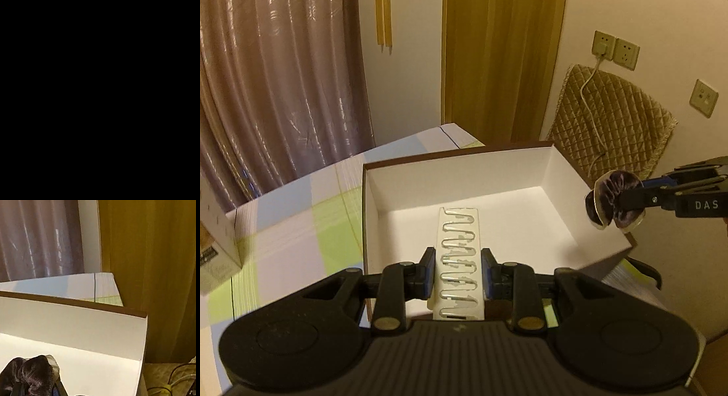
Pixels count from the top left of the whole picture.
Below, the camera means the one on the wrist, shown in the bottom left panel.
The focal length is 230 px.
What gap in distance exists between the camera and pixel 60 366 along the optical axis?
1.357ft

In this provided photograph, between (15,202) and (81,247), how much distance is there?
0.51 metres

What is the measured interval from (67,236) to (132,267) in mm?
898

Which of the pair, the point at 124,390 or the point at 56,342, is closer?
the point at 124,390

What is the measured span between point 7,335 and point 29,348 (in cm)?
6.5

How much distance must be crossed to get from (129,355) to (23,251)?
50.82 inches

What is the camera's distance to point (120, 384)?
1.261 feet

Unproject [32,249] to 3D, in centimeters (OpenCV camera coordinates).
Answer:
(-42.2, -32.7, 151.0)

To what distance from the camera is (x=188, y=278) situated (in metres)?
0.73

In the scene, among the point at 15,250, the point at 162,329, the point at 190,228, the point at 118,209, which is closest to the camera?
the point at 118,209

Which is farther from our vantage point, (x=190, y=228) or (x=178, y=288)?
(x=178, y=288)

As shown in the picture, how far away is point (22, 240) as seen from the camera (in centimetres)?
146.4

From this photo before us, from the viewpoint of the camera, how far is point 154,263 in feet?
2.26

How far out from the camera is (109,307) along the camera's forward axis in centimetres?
37.6

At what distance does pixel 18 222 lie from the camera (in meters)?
1.39

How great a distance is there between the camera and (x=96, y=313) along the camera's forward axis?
15.12 inches

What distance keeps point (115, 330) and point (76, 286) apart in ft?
0.86

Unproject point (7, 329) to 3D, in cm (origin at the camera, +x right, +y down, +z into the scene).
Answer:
(-18.9, 6.5, 46.7)

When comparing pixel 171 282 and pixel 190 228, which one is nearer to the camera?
pixel 190 228

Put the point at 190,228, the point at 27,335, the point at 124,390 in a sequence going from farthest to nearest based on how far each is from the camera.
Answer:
the point at 190,228 > the point at 27,335 > the point at 124,390

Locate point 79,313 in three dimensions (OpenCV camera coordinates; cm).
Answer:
(-3.0, 2.5, 39.2)

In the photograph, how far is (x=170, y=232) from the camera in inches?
25.18

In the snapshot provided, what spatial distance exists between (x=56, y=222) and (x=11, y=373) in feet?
4.58
